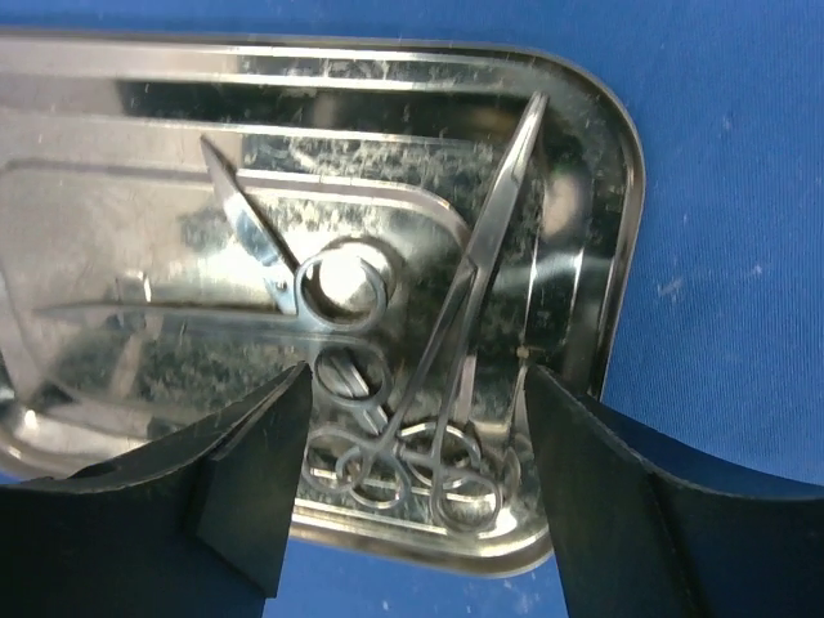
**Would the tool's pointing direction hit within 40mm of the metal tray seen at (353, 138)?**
no

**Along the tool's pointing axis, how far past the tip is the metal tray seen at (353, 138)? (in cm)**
Estimated 4.3cm.

